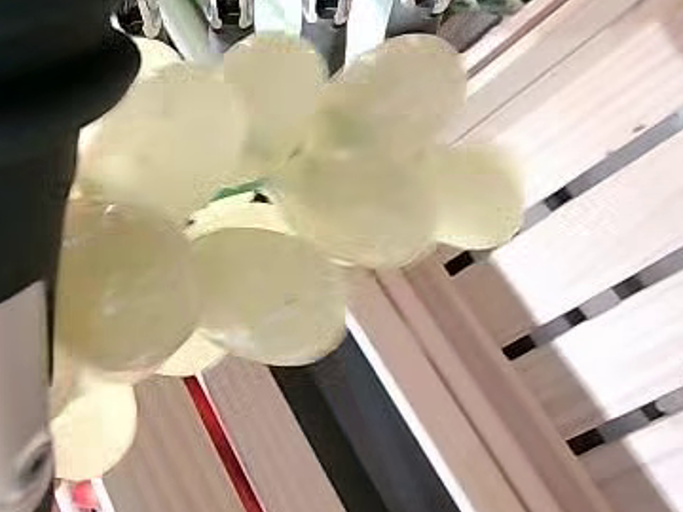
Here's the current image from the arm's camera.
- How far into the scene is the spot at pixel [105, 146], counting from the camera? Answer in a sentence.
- In this image, the depth of the spot at pixel [105, 146] is roughly 9.1 cm.
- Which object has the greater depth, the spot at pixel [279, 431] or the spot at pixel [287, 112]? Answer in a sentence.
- Given the spot at pixel [279, 431] and the spot at pixel [287, 112], the farther one from the lens is the spot at pixel [279, 431].
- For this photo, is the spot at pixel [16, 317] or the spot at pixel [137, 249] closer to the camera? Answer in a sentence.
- Between the spot at pixel [16, 317] and the spot at pixel [137, 249], the one more in the foreground is the spot at pixel [16, 317].
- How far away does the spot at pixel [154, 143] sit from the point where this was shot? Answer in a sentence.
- The camera sees the spot at pixel [154, 143] at a depth of 9.4 cm.
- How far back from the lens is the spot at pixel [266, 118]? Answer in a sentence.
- The range from the camera to the spot at pixel [266, 118] is 10.6 cm.
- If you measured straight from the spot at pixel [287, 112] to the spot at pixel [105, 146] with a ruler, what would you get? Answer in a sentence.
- A string stretched from the spot at pixel [287, 112] to the spot at pixel [105, 146] would measure 3.3 cm.
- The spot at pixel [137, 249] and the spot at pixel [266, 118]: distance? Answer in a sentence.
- Measured in 3D, the distance from the spot at pixel [137, 249] to the spot at pixel [266, 118] is 3.4 cm.
